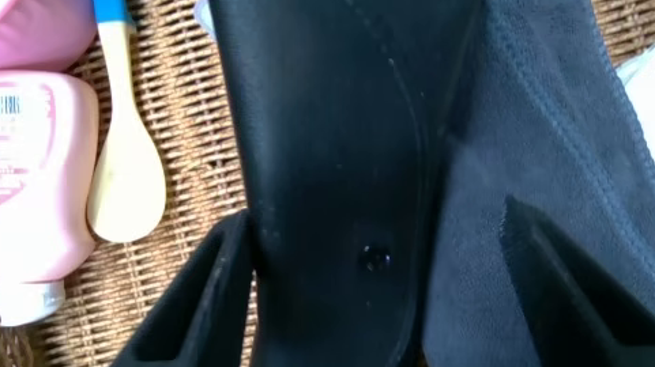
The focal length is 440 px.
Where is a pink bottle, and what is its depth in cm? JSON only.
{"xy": [32, 167], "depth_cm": 18.9}
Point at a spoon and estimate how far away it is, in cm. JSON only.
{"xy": [125, 167], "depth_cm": 20.8}
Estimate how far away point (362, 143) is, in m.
0.105
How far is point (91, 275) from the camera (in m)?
0.218
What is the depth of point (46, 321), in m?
0.220
